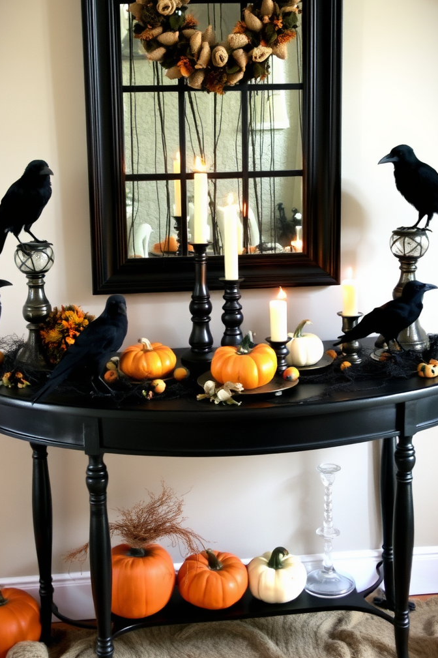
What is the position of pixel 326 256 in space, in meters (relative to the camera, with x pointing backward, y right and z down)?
(-2.17, 0.32, -0.22)

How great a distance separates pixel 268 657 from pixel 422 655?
434mm

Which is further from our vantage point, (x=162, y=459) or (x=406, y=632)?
(x=162, y=459)

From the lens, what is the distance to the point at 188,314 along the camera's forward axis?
2.18 metres

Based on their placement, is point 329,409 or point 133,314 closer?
point 329,409

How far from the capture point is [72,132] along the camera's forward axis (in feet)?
6.72

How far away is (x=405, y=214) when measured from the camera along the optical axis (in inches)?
86.7

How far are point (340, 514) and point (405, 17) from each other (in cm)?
154

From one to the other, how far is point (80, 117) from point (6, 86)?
0.22m

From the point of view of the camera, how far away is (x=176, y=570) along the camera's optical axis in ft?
7.45

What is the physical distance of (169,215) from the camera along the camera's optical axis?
212 centimetres

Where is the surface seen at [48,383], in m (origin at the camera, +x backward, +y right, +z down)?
(-1.62, -0.38, 0.12)

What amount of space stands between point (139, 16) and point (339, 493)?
60.9 inches

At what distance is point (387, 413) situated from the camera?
1.73 meters

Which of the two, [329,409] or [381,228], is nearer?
[329,409]

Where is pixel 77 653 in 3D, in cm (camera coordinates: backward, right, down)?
(-209, -41, 93)

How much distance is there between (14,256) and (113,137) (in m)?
0.44

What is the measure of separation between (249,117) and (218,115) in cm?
9

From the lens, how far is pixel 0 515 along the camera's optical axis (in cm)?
224

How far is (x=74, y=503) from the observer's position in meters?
2.25

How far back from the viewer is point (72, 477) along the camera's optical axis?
224 cm
